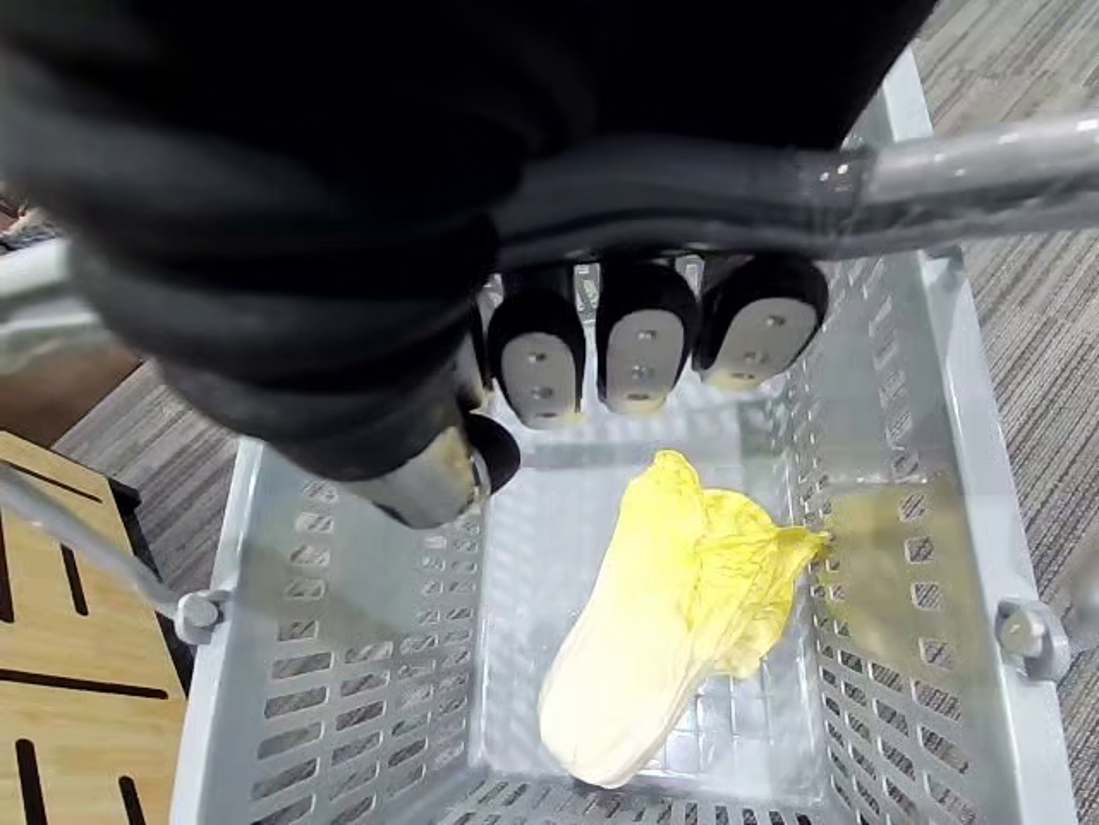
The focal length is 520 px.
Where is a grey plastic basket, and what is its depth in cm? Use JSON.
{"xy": [368, 678], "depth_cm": 23.6}
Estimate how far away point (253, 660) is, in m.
0.180
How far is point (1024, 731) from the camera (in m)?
0.109
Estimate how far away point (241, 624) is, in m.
0.177
